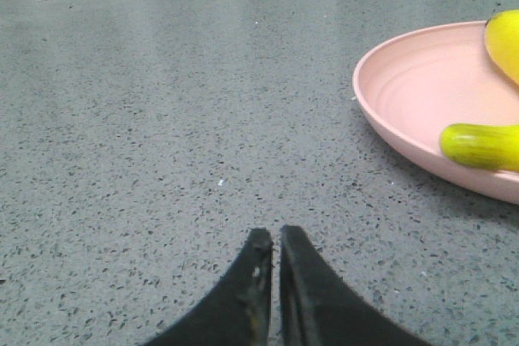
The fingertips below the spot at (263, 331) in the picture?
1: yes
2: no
2
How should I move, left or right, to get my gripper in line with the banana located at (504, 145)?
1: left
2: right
2
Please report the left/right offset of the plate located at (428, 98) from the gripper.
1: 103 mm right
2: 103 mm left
1
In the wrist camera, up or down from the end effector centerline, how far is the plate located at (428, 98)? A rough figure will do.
12 mm up
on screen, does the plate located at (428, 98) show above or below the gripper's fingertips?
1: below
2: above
2
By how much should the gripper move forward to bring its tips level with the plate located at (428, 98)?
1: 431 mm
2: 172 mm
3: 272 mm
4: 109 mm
2
